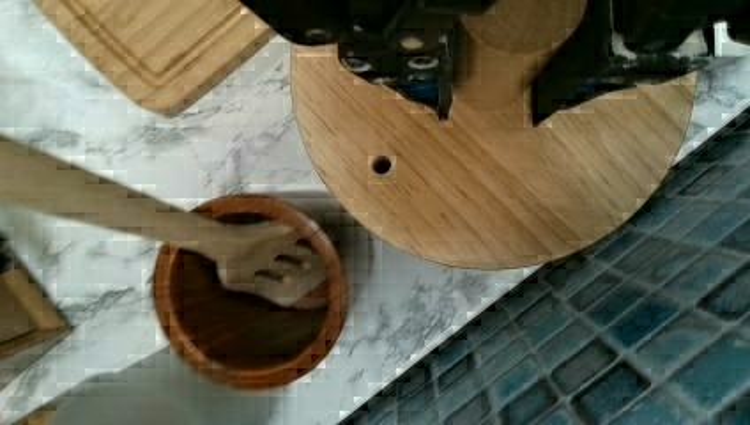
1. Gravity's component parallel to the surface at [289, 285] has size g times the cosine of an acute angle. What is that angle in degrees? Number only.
37
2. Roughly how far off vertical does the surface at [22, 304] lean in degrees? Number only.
6
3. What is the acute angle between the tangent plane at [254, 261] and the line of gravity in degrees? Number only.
13
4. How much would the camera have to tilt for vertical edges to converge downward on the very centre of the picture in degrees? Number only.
6
